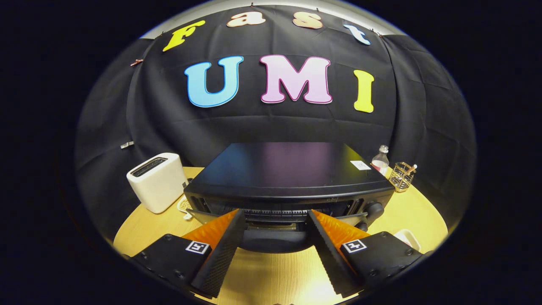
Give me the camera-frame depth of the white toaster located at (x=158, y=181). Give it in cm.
Approx. 29.8 centimeters.
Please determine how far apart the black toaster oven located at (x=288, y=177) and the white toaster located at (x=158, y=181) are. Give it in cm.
Approx. 38.4 centimeters.
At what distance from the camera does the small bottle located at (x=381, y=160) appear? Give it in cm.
Approx. 34.5 centimeters.
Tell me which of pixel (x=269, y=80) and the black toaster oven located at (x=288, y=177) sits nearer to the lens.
The black toaster oven located at (x=288, y=177).
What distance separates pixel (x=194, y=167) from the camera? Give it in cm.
Approx. 66.7 centimeters.
